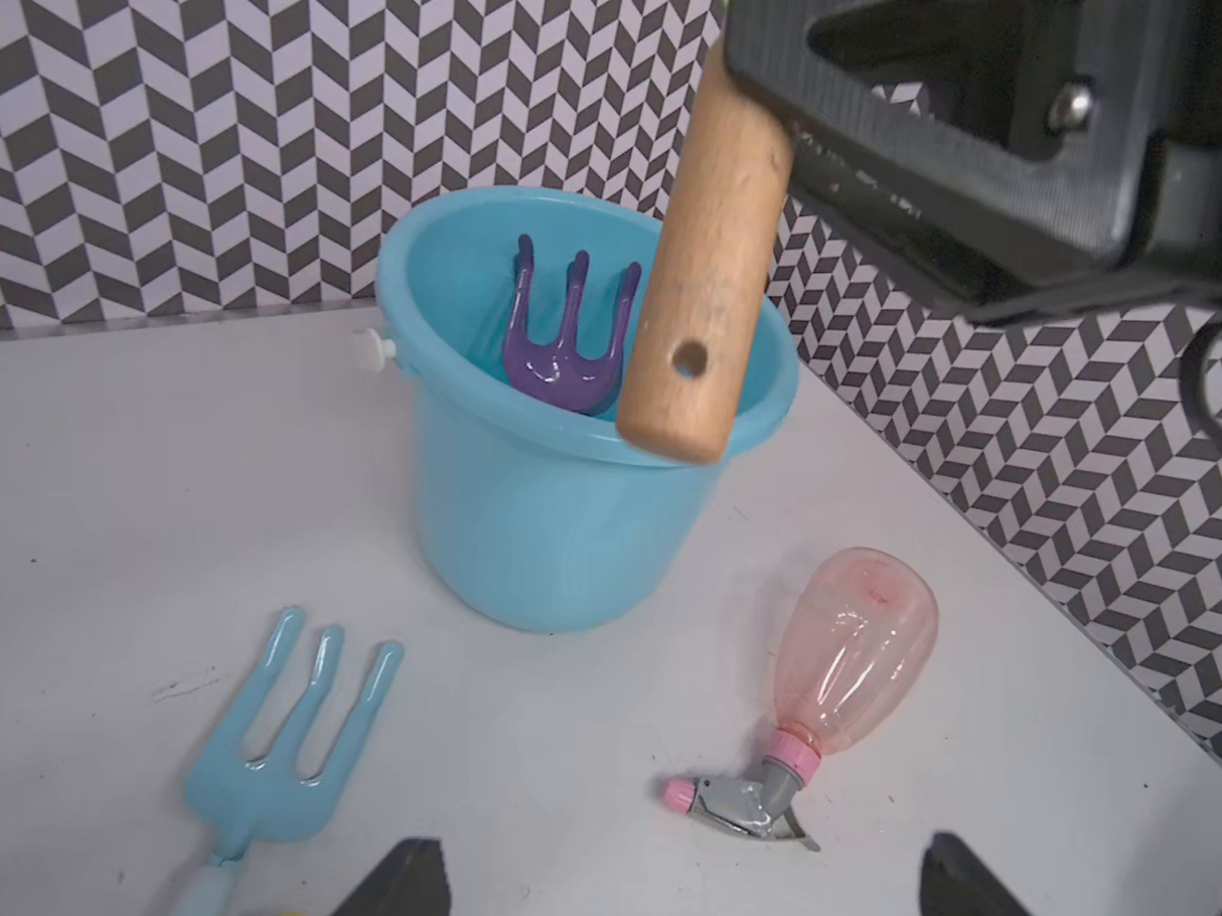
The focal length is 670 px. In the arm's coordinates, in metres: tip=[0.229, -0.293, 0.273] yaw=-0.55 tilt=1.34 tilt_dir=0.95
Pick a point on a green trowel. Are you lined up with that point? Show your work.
Green trowel: at (710, 282)
Where the gripper would land, going straight down: below the image
Error right in the image ≈ 0.003 m
Error up in the image ≈ 0.083 m
Image right, in the arm's axes = (cos(yaw), sin(yaw)) = (cos(-0.55), sin(-0.55)) = (0.853, -0.523)
Image up, in the arm's axes = (-sin(yaw), cos(yaw)) = (0.523, 0.853)
Move = error right × image right + error up × image up = 0.003 × (0.853, -0.523) + 0.083 × (0.523, 0.853) = (0.046, 0.069) m
Target = tip + move = (0.229, -0.293) + (0.046, 0.069) = (0.275, -0.224) m
Distance to move = √(0.046² + 0.069²) = 0.083 m
Lined up (within 0.02 m)? 0.083 ≥ 0.02, so no
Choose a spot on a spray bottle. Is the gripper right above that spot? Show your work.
Spray bottle: at (846, 657)
Where the gripper would land, going straight down: below the image
Error right in the image ≈ 0.191 m
Error up in the image ≈ 0.192 m
Image right, in the arm's axes = (cos(yaw), sin(yaw)) = (cos(-0.55), sin(-0.55)) = (0.853, -0.523)
Image up, in the arm's axes = (-sin(yaw), cos(yaw)) = (0.523, 0.853)
Move = error right × image right + error up × image up = 0.191 × (0.853, -0.523) + 0.192 × (0.523, 0.853) = (0.263, 0.064) m
Target = tip + move = (0.229, -0.293) + (0.263, 0.064) = (0.492, -0.229) m
Distance to move = √(0.263² + 0.064²) = 0.271 m
Lined up (within 0.02 m)? 0.271 ≥ 0.02, so no
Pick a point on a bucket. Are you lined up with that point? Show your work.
Bucket: at (541, 531)
Where the gripper would land, going straight down: below the image
Error right in the image ≈ 0.000 m
Error up in the image ≈ 0.203 m
Image right, in the arm's axes = (cos(yaw), sin(yaw)) = (cos(-0.55), sin(-0.55)) = (0.853, -0.523)
Image up, in the arm's axes = (-sin(yaw), cos(yaw)) = (0.523, 0.853)
Move = error right × image right + error up × image up = 0.000 × (0.853, -0.523) + 0.203 × (0.523, 0.853) = (0.106, 0.173) m
Target = tip + move = (0.229, -0.293) + (0.106, 0.173) = (0.335, -0.120) m
Distance to move = √(0.106² + 0.173²) = 0.203 m
Lined up (within 0.02 m)? 0.203 ≥ 0.02, so no
